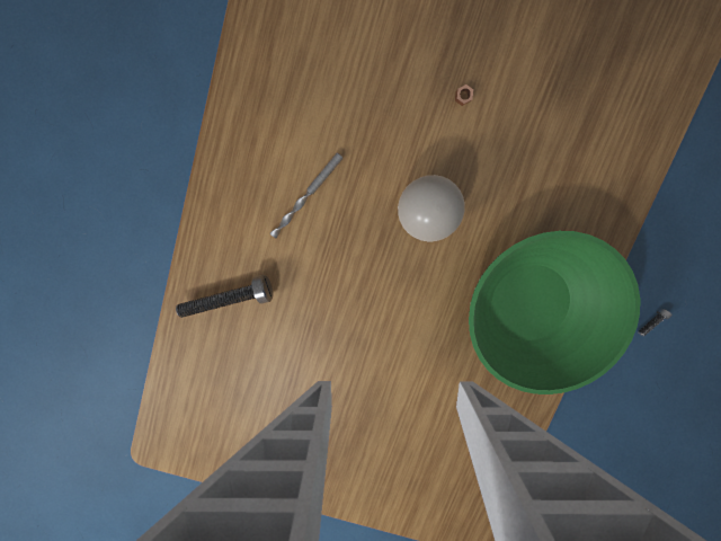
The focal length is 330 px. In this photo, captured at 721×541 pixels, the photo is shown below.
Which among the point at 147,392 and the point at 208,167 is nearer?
the point at 208,167

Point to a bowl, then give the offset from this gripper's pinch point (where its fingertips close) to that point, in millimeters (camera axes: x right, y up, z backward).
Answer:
(554, 312), offset (124, 10, -126)

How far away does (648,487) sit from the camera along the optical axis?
0.264 metres

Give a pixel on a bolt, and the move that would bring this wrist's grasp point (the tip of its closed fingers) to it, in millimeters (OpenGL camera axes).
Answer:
(245,293), offset (-87, 24, -114)

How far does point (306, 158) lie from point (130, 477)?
28.3 cm

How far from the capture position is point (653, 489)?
26.5cm

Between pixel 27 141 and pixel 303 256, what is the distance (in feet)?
0.638

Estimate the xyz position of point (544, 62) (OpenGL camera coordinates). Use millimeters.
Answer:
(114, 129, -206)

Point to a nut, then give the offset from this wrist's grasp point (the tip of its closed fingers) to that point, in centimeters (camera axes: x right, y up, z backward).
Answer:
(468, 91), offset (5.6, 15.1, -10.2)

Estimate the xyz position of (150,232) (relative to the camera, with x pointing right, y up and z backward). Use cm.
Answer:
(-14.4, 2.6, -22.8)

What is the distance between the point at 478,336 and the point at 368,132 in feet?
0.490

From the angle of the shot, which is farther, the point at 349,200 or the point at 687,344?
the point at 687,344

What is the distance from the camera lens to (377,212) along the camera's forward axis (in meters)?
0.223

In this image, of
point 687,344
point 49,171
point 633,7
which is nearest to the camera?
point 633,7

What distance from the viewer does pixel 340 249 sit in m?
0.227

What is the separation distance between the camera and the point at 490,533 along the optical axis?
0.269 meters

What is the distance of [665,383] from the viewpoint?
248 millimetres

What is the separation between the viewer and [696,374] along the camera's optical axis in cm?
24.7

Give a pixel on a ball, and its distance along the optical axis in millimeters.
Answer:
[430,207], 184 millimeters

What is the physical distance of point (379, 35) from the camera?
0.668 ft

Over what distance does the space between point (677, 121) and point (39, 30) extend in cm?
40.5
